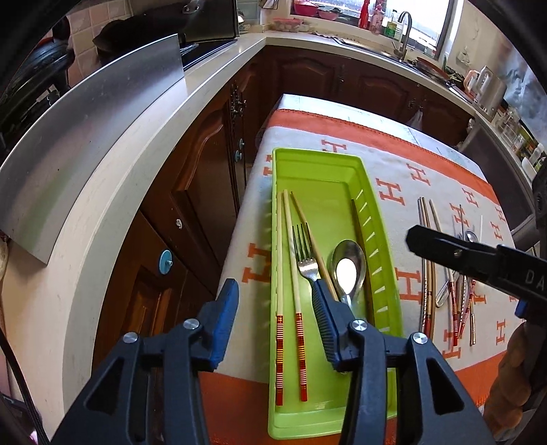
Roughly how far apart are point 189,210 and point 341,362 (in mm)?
351

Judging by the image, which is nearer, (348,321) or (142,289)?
(348,321)

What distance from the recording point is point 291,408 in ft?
0.47

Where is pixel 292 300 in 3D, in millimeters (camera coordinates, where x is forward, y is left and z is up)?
(197, -20, -68)

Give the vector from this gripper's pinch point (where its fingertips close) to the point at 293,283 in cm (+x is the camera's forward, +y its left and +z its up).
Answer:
(7.4, -2.2, -1.8)

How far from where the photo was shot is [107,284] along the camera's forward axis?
13.1cm

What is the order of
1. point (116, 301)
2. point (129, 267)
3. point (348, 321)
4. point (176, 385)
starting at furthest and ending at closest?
point (129, 267) → point (116, 301) → point (348, 321) → point (176, 385)

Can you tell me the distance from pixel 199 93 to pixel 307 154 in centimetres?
17.9

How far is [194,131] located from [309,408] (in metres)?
0.40

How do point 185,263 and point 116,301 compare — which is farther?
point 185,263

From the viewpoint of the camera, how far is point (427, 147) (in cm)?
38.7

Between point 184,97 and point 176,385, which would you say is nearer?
point 176,385

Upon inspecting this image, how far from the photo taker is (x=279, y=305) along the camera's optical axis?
0.621 ft

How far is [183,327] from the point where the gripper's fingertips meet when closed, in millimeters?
67

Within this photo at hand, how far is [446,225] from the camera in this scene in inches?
10.38

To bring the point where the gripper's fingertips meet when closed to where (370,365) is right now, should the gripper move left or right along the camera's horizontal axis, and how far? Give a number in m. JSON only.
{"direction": "right", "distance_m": 0.033}

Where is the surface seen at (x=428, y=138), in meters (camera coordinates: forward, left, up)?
(0.419, -0.433, 0.255)

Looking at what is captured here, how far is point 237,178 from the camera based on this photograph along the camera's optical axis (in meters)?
0.67

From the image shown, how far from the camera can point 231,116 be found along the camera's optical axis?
1.554 feet

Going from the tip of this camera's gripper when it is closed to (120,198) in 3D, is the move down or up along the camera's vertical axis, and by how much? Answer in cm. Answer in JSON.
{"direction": "up", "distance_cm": 6.2}

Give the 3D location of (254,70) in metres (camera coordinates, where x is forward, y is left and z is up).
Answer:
(0.594, 0.064, 0.576)

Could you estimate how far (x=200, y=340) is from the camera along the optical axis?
7.2 cm

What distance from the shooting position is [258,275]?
0.686 feet

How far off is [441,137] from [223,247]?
3.937 feet

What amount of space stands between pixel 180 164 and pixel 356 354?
31.3cm

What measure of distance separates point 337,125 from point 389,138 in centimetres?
12.3

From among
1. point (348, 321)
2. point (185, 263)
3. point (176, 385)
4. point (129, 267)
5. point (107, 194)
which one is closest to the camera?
point (176, 385)
